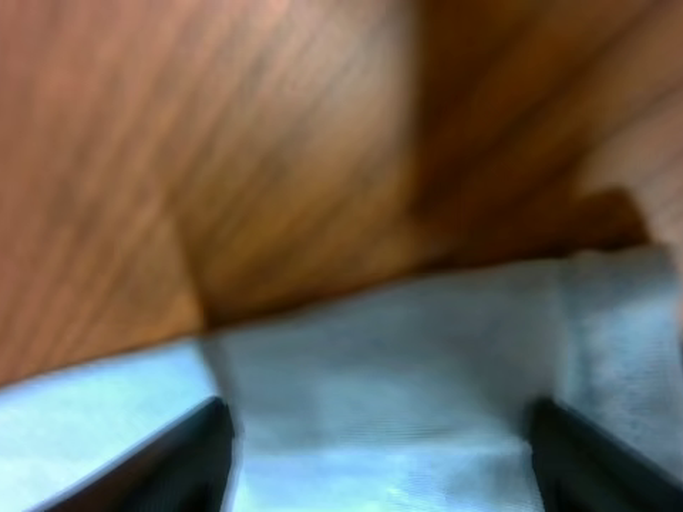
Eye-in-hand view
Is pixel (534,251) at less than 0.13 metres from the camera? Yes.
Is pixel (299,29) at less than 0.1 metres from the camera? Yes.
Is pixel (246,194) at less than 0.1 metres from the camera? Yes.
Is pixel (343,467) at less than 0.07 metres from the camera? No.
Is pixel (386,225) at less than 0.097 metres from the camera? Yes.
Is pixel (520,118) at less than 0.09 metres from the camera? Yes.
